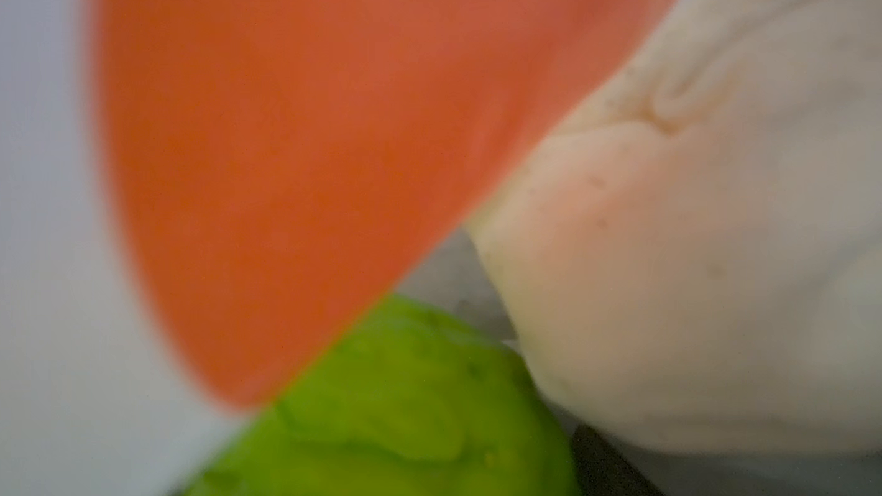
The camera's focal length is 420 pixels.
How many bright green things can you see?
One
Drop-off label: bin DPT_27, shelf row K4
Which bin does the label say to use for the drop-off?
Bin DPT_27
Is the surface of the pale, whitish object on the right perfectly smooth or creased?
It is creased, with folds visible near its top.
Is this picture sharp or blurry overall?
Blurry
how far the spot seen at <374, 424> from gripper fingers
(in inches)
about 1.5 inches
